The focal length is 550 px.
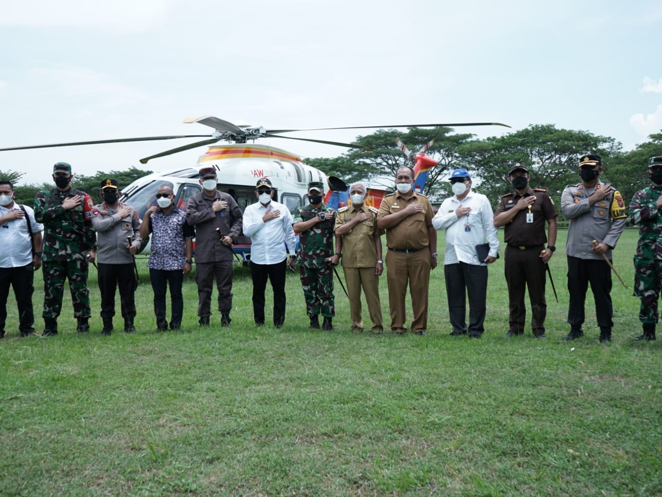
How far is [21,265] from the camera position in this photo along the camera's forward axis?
6255 millimetres

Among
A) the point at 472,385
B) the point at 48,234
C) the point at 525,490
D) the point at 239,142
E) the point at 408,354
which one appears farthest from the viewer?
the point at 239,142

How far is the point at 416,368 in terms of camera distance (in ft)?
15.4

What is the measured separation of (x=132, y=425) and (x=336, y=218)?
12.3 ft

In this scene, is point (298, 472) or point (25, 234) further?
point (25, 234)

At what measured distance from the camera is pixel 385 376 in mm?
4489

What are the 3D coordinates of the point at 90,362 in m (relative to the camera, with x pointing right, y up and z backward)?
(-2.17, -1.03, -4.99)

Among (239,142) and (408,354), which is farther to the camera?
(239,142)

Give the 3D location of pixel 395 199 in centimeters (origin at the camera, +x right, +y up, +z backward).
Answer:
(74, 57, -637)

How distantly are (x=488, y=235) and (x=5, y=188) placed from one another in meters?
5.45

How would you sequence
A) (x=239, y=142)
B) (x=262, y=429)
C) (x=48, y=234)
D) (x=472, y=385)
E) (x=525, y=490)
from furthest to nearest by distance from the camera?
1. (x=239, y=142)
2. (x=48, y=234)
3. (x=472, y=385)
4. (x=262, y=429)
5. (x=525, y=490)

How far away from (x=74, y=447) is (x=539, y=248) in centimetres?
471

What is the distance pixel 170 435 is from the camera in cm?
336

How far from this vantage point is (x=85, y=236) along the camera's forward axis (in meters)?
6.34

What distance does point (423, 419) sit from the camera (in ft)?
11.6

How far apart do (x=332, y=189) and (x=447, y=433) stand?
1046cm

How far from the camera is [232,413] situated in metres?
3.72

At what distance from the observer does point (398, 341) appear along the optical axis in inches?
226

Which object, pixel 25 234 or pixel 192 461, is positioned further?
pixel 25 234

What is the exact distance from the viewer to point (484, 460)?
2966 millimetres

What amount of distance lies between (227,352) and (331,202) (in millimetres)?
8606

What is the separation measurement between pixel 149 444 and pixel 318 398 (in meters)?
1.22

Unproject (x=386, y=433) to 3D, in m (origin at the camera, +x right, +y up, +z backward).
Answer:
(0.34, -1.13, -3.36)
